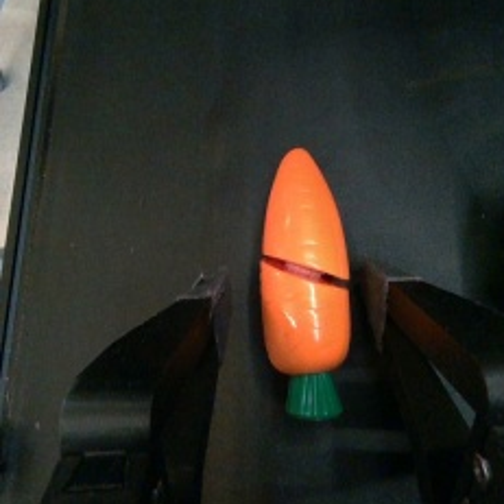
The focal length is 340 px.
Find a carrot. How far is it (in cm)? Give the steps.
Pixel: (304, 265)
Edge pixels: (260, 283), (348, 283)
Apparent size = 348 - 260 = 88 px
Physical size: about 3.3 cm
Distance from the camera = focal length * physical size / apparent size = 340 * 3.3 / 88 = 12.8 cm
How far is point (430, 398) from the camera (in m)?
0.11
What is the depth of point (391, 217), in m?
0.15
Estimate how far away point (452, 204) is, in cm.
15.0
